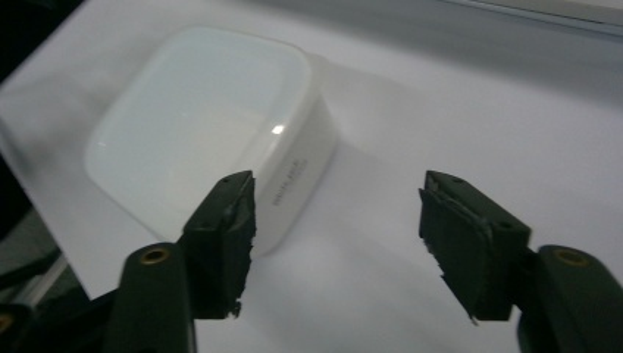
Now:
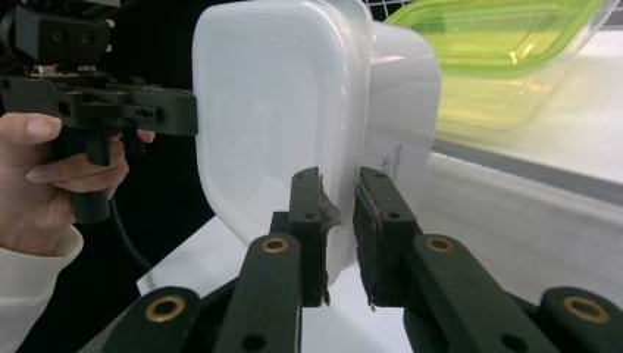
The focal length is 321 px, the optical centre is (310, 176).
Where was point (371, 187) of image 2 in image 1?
on the gripper
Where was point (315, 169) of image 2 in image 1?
moved
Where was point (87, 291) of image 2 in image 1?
out of view
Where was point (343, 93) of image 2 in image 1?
moved
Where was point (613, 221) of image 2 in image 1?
out of view
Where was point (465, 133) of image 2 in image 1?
out of view
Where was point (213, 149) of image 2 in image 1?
moved
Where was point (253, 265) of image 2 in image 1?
on the gripper
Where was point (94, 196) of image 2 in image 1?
out of view
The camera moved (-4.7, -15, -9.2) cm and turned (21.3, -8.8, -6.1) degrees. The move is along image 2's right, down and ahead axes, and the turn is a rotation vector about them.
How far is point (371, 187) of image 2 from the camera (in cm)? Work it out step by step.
Match in image 1: it moves with the camera, so can't triangulate
Estimated depth ≈ 8.9 cm
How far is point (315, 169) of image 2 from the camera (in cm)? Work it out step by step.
Match in image 1: it moved, so can't triangulate
Estimated depth ≈ 10.3 cm
